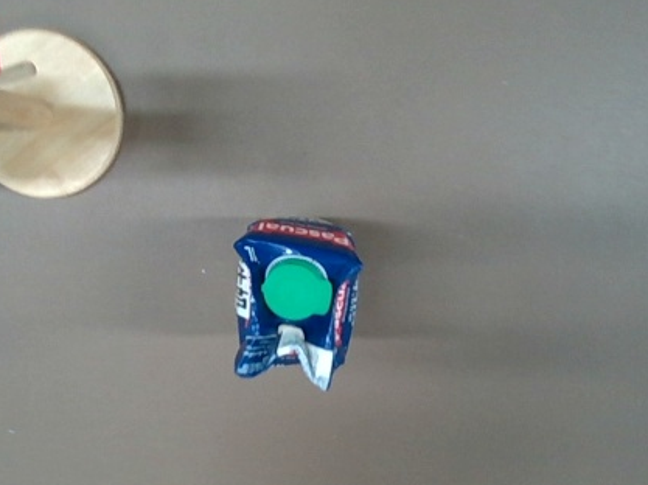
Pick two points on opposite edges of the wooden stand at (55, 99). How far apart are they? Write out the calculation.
True span ~ 12.4 cm
Edges: (7, 187), (84, 47)
Apparent span = sqrt((84 - 7)**2 + (187 - 47)**2) = 160 px
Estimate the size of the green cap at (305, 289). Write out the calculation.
True span ~ 3.5 cm
Edges: (261, 289), (331, 289)
Apparent span = 331 - 261 = 70 px
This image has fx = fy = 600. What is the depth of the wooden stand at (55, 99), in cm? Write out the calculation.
Depth = focal length * true span / apparent span = 600 * 12.4 / 160 = 46.5 cm
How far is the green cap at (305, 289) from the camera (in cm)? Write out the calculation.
Depth = focal length * true span / apparent span = 600 * 3.5 / 70 = 30.0 cm
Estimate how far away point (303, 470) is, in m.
0.534
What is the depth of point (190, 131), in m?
0.470
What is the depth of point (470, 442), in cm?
52.4
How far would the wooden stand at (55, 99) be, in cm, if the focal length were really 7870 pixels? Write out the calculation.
Depth = focal length * true span / apparent span = 7870 * 12.4 / 160 = 609.9 cm
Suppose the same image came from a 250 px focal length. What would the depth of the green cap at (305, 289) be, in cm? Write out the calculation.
Depth = focal length * true span / apparent span = 250 * 3.5 / 70 = 12.5 cm
